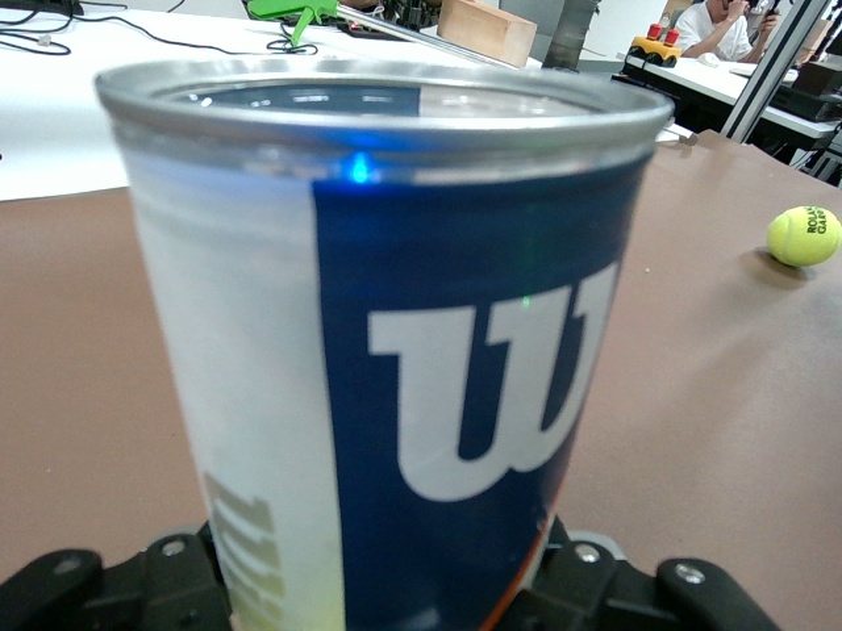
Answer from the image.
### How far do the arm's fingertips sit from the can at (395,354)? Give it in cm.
About 11.3 cm straight-line.

